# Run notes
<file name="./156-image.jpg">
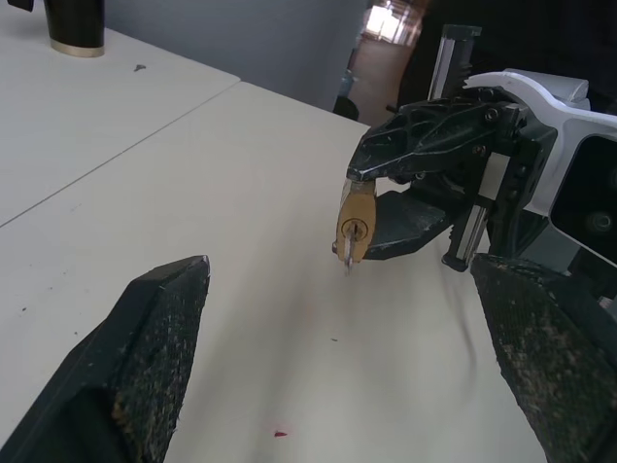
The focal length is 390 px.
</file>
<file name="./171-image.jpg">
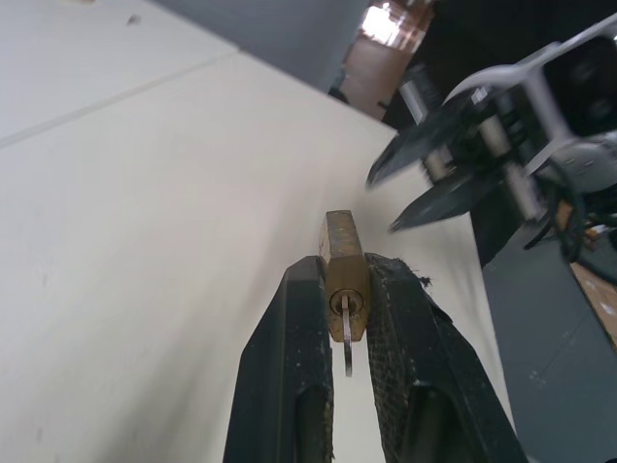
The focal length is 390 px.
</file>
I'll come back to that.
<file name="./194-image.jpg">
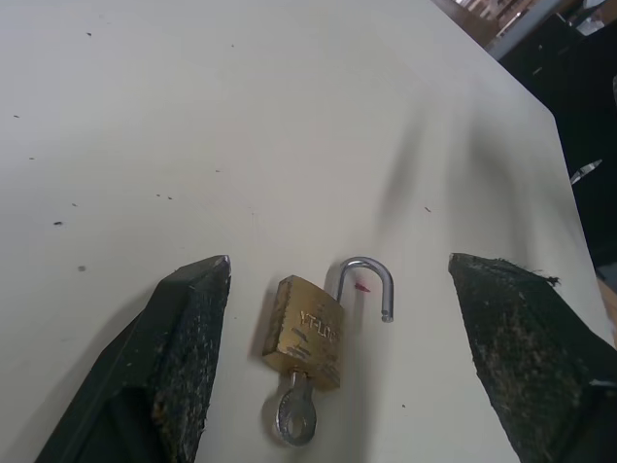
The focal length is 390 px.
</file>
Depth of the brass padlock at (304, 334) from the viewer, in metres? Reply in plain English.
Around 0.101 meters.
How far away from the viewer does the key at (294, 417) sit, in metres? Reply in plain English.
Depth: 0.094 meters.
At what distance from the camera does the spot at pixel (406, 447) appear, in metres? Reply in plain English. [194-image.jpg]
Maybe 0.108 meters.
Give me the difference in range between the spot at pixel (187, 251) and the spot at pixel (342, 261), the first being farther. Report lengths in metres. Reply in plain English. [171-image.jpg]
Depth difference is 0.155 meters.
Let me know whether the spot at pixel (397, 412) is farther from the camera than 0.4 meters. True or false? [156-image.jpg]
False
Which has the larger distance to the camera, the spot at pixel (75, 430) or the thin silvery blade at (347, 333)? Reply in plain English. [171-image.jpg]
The spot at pixel (75, 430).
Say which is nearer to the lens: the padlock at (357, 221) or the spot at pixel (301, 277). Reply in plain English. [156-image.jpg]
It looks like the padlock at (357, 221) is nearer.
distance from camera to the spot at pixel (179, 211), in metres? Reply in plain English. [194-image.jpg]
About 0.111 meters.
